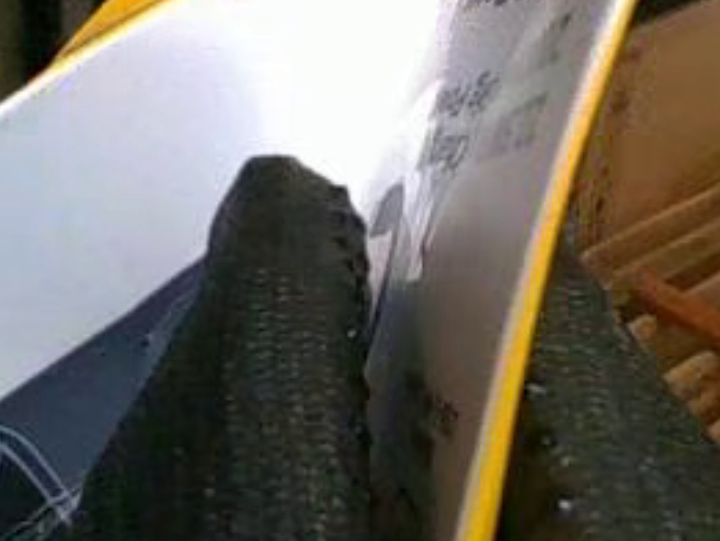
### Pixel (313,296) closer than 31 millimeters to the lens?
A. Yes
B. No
B

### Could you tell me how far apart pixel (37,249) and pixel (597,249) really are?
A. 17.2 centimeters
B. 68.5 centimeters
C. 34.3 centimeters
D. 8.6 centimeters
B

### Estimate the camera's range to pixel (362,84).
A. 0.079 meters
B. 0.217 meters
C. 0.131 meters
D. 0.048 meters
C

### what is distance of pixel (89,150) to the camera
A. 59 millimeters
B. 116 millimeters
B

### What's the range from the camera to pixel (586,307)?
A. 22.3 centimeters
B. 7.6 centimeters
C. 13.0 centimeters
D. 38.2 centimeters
B

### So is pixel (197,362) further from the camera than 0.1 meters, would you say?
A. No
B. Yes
A

